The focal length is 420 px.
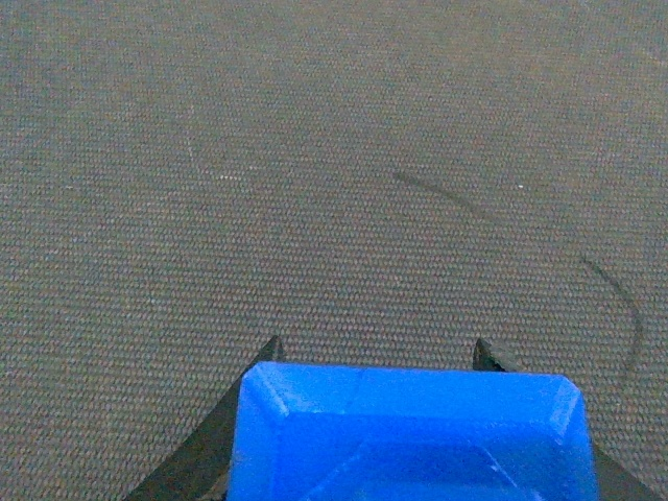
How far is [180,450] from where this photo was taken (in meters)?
0.067

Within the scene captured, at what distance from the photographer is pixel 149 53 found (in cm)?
18.0

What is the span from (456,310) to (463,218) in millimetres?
34

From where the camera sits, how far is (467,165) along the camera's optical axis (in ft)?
0.514

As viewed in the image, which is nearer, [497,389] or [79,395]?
[497,389]

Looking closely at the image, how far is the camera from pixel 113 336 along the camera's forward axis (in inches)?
4.99

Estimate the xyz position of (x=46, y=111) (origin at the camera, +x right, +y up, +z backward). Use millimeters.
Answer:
(-117, 60, -166)

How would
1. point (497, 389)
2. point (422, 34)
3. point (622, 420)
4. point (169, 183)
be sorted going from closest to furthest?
1. point (497, 389)
2. point (622, 420)
3. point (169, 183)
4. point (422, 34)

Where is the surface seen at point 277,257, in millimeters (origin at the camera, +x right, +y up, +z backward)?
(-22, 1, -139)

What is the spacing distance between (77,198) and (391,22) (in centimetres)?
15.1

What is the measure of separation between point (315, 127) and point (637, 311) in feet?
0.418

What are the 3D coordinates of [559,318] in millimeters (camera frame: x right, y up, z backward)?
(68, -18, -131)

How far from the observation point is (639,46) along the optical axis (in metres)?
0.187

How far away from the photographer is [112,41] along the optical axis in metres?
0.183

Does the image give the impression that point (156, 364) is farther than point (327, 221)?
No

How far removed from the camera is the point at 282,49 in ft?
0.600

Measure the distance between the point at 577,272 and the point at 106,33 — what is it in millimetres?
214

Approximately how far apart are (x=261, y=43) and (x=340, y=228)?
0.100 metres

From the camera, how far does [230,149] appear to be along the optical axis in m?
0.158

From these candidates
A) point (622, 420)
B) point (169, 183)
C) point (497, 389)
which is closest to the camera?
point (497, 389)

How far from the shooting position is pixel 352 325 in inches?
5.08

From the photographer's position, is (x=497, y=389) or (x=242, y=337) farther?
(x=242, y=337)
